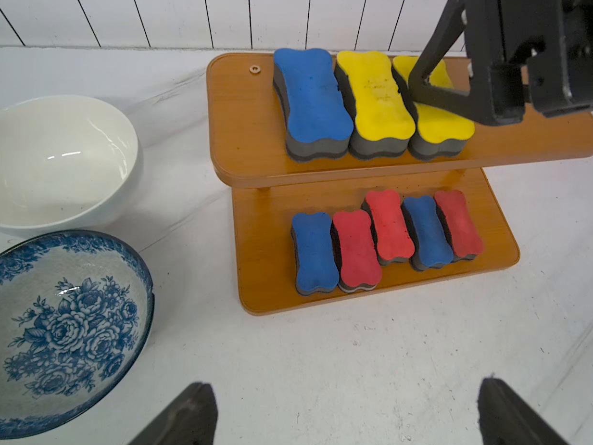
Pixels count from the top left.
**Question:** does the gripper's pointing line pass within 2.8 cm of the yellow eraser at (384, 119)
1. No 2. Yes
**Answer:** 1. No

**Question:** Advance the TCP 5 cm along its approach direction: would it remain short of the blue-patterned bowl at (40, 331)?
1. No 2. Yes
**Answer:** 2. Yes

**Question:** gap between jaw tips and the blue eraser at (316, 269)?
1. 18.4 cm 2. 33.2 cm
**Answer:** 1. 18.4 cm

**Question:** I need the approach-axis distance from the fingertips to the white bowl at (47, 165).
1. 20.7 cm 2. 41.8 cm
**Answer:** 1. 20.7 cm

**Question:** What advance is still needed to bring the fingertips level with the yellow eraser at (384, 119)?
1. 13.0 cm 2. 1.6 cm 3. 6.5 cm 4. 3.3 cm
**Answer:** 1. 13.0 cm

